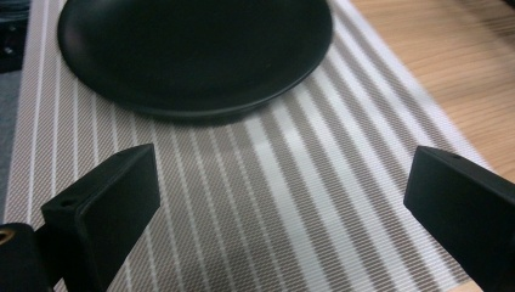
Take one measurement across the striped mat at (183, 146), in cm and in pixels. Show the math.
True span ≈ 31.7 cm
Edge pixels: (15, 146), (471, 146)
Span in the image = 471 − 15 = 456 px
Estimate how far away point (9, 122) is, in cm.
90.1
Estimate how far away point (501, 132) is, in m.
0.20
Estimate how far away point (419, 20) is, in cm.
26.3
